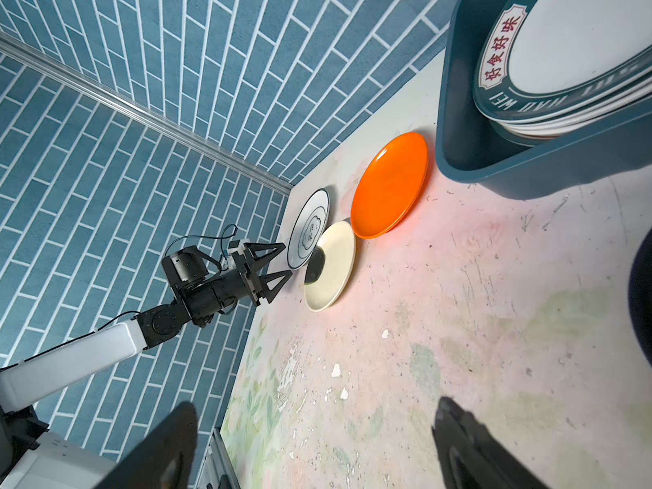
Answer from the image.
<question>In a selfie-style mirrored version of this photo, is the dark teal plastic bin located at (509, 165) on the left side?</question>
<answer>yes</answer>
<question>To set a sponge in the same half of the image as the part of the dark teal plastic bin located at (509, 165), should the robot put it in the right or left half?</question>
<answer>right</answer>
